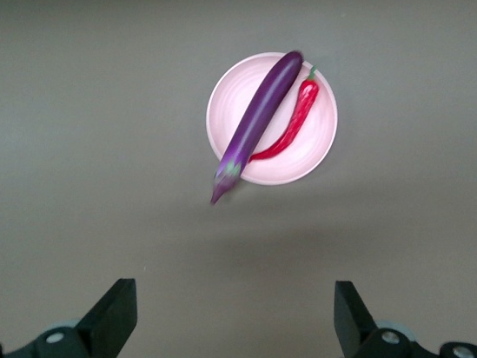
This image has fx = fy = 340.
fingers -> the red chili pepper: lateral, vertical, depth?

8.4 cm to the right / 13.4 cm up / 34.1 cm forward

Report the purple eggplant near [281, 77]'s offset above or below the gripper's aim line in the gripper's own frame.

15.1 cm up

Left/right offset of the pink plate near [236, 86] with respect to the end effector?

2.4 cm to the left

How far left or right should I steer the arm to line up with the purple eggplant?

4.3 cm to the right

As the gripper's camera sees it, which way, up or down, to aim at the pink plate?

up

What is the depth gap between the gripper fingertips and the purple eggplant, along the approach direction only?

32.5 cm

